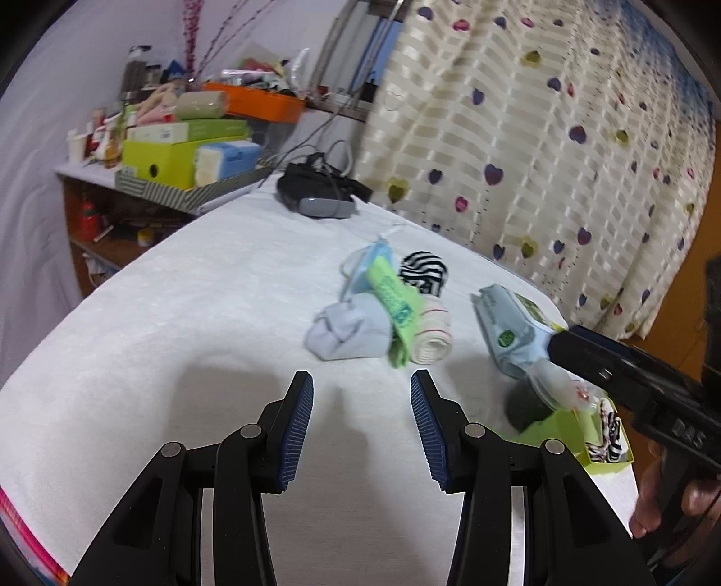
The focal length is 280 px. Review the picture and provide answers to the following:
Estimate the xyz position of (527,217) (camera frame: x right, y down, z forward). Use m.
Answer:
(0.522, -0.274, 0.720)

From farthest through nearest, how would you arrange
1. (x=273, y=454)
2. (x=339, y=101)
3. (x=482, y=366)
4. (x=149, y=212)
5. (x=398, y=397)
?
(x=149, y=212) → (x=339, y=101) → (x=482, y=366) → (x=398, y=397) → (x=273, y=454)

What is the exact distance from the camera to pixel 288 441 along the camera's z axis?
0.075 metres

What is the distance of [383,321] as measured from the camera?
0.760 ft

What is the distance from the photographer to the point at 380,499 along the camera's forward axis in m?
0.153

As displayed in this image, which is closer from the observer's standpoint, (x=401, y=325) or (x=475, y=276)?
(x=401, y=325)

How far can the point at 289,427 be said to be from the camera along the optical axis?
0.081 metres

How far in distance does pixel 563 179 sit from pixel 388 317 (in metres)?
0.812

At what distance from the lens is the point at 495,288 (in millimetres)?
376

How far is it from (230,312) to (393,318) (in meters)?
0.148

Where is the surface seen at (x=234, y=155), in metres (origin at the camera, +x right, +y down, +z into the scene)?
(-0.231, -0.275, 0.418)

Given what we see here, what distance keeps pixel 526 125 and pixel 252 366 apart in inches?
33.68

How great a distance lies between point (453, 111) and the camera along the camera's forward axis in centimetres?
56.6

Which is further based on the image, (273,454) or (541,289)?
(541,289)

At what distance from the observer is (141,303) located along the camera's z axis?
198mm

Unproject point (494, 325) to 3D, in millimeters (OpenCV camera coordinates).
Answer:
(179, 26, 341)

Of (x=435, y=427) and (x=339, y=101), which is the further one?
(x=339, y=101)

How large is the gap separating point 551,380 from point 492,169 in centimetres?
69.3

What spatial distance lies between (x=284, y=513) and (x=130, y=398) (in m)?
0.130

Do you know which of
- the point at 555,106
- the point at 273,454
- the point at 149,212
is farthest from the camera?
the point at 149,212

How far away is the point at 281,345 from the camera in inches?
9.07

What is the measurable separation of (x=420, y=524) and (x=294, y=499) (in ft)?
0.289

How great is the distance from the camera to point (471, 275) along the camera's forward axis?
512 mm
